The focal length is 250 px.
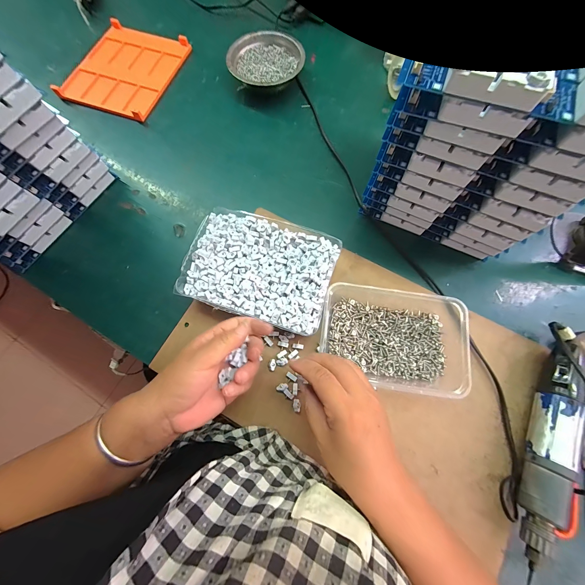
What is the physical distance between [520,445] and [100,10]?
101.7cm

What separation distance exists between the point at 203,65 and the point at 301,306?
50.2cm

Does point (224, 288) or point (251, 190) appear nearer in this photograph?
point (224, 288)

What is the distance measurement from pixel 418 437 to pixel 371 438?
0.145m

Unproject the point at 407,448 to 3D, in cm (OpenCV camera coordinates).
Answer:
(13.3, 18.1, 29.3)

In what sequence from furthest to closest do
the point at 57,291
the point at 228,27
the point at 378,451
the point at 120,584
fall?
the point at 228,27 > the point at 57,291 > the point at 378,451 > the point at 120,584

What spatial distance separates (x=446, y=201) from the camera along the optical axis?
11.39 inches

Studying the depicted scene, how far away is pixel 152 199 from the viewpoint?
1.286ft

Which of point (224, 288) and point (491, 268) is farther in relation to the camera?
point (491, 268)

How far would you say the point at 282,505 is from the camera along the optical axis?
0.622 feet

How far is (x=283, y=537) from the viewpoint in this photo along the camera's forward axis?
0.164 m

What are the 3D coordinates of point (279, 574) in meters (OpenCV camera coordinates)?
(-0.008, 0.167, 0.149)

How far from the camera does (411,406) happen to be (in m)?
0.304

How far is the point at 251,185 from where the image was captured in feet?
1.301

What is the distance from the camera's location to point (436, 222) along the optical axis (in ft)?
1.068

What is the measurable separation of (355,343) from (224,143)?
14.93 inches

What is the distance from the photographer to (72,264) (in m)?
0.369

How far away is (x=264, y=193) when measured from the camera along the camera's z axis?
1.297 feet

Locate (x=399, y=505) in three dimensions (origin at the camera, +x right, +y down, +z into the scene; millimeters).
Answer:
(84, 166, 198)

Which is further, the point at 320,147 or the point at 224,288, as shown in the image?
the point at 320,147

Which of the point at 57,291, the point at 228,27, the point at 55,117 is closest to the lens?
the point at 55,117

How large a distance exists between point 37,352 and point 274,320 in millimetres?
1529

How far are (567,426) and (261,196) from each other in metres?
0.460
